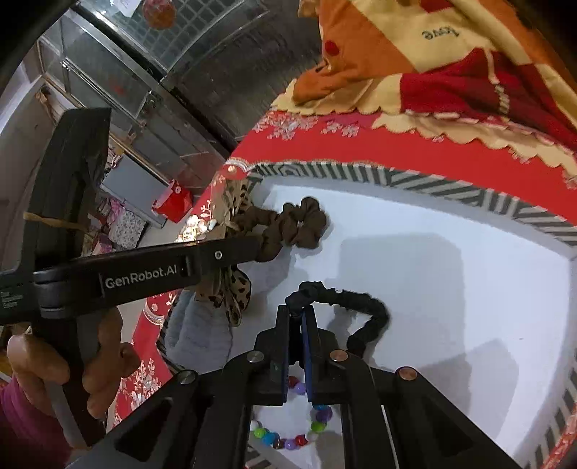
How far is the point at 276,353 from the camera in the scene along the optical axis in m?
0.076

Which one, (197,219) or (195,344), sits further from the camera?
(197,219)

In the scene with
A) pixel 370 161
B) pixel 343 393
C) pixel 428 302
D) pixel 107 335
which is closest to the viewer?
pixel 343 393

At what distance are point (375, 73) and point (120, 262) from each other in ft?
1.158

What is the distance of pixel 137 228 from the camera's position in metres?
2.703

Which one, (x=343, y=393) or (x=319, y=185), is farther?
(x=319, y=185)

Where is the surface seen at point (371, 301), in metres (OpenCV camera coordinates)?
(0.051, 0.029, 0.134)

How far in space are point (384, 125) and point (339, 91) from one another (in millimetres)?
110

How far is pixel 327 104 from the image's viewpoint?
0.277m

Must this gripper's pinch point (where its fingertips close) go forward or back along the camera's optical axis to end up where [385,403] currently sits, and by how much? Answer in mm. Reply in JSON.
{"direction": "back", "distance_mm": 72}

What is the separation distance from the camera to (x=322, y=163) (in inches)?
6.91

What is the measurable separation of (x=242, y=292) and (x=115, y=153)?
2.908m

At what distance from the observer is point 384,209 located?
0.169 m

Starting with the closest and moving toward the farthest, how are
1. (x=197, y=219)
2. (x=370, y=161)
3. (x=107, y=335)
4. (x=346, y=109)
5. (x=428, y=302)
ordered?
(x=107, y=335), (x=428, y=302), (x=370, y=161), (x=346, y=109), (x=197, y=219)

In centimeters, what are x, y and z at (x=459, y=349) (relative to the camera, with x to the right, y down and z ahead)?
(10.5, 5.8, 10.0)

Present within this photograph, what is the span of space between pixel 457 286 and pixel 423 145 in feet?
0.489

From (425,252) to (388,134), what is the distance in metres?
0.152

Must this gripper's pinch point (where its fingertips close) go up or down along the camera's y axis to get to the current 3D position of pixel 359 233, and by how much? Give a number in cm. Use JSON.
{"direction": "up", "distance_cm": 5.4}

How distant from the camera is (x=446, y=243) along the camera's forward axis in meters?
0.131

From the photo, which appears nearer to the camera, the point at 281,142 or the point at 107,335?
the point at 107,335

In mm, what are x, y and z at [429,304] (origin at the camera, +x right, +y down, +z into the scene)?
(90, 32, 123)

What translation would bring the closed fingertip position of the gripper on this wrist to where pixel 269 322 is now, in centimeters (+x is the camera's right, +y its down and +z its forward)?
(-1.8, 1.9, 4.9)

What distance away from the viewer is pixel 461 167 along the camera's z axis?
0.148 metres

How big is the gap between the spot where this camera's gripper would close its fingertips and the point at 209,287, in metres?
0.063

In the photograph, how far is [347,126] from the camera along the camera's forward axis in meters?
0.245

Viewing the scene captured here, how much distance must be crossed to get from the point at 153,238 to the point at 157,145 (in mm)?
1499

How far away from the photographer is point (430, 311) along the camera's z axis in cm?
12.1
